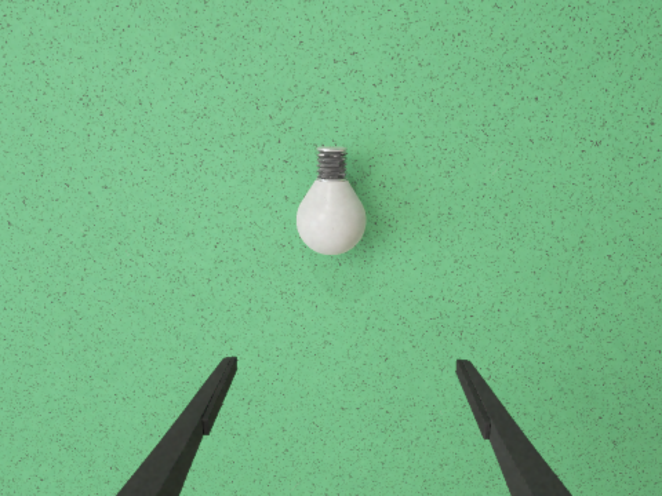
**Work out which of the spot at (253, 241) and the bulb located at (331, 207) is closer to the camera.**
bulb located at (331, 207)

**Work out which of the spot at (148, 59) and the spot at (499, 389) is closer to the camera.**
spot at (148, 59)

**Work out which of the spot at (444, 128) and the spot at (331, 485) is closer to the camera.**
spot at (444, 128)

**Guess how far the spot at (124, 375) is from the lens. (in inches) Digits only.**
12.7

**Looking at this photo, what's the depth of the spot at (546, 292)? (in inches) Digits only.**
11.5

